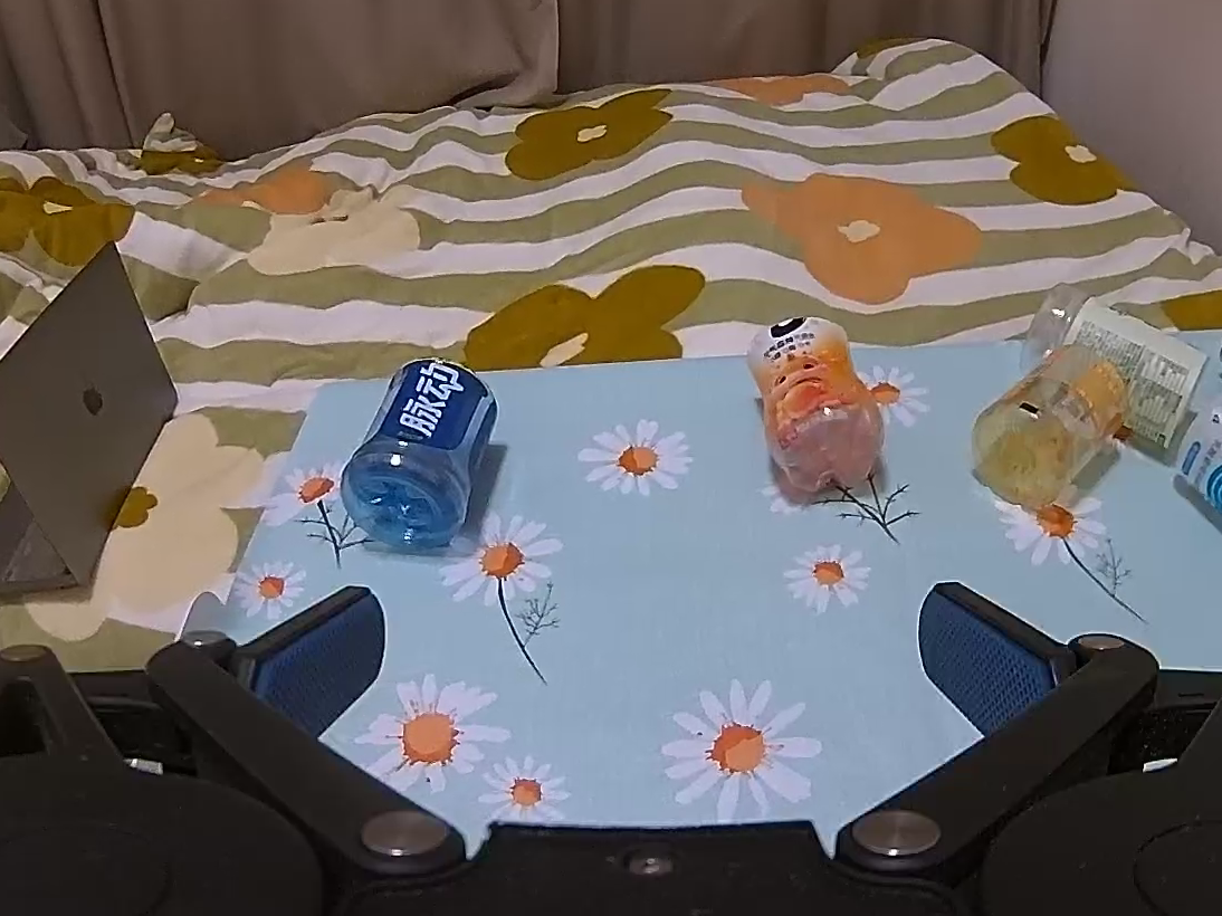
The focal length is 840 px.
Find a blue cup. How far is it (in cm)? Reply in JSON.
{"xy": [420, 454], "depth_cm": 39.3}
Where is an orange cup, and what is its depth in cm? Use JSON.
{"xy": [814, 426], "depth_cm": 40.3}
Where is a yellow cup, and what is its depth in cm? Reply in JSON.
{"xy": [1049, 437], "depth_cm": 38.1}
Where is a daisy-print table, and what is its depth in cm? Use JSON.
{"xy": [669, 636], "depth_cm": 37.3}
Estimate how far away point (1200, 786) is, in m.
0.06
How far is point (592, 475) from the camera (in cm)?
45.6
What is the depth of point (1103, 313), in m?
0.44
